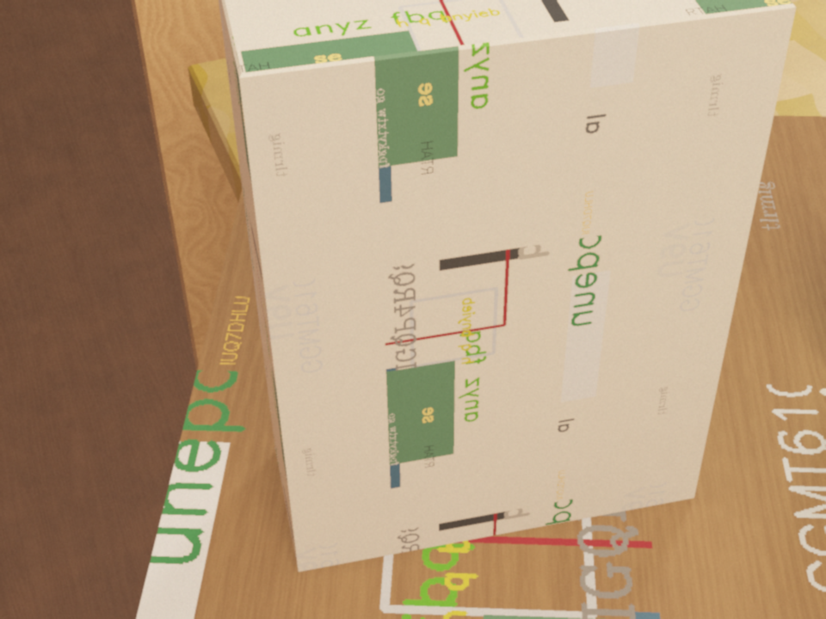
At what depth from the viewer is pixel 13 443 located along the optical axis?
1705mm

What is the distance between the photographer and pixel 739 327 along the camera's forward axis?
0.555 m

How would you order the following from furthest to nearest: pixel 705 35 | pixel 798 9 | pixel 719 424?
pixel 798 9
pixel 719 424
pixel 705 35

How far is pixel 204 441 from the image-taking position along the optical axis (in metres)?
0.510

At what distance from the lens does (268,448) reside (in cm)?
50.7

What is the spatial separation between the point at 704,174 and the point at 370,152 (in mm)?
102

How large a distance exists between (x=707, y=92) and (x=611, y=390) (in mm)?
116

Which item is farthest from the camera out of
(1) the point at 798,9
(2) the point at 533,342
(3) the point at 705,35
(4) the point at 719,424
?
(1) the point at 798,9

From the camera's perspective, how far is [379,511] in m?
0.449

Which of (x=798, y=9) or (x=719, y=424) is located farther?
(x=798, y=9)

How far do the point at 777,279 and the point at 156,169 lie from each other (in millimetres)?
1704

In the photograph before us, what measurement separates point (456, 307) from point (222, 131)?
31.7cm

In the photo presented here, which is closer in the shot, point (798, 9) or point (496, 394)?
point (496, 394)

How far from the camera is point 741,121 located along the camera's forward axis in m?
0.369

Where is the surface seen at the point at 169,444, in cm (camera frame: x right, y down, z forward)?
(-32.2, 17.9, 169.9)

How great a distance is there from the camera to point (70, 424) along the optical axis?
1.729 meters

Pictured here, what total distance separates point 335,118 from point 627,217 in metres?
0.099

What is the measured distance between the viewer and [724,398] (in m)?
0.524

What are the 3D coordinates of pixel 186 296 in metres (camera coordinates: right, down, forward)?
(-0.171, -0.010, 0.969)

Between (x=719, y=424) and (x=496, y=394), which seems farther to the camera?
(x=719, y=424)

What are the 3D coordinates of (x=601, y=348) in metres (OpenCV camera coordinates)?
(0.062, 0.013, 0.419)

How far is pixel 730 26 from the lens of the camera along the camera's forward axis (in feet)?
1.136

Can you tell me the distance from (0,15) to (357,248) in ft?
7.855
